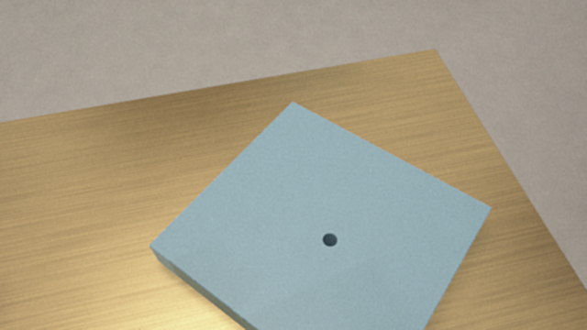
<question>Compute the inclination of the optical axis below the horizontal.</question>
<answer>roughly 54 degrees</answer>
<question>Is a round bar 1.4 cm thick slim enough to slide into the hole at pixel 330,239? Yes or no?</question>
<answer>no</answer>
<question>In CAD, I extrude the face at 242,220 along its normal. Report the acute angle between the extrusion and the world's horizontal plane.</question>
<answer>roughly 90 degrees</answer>
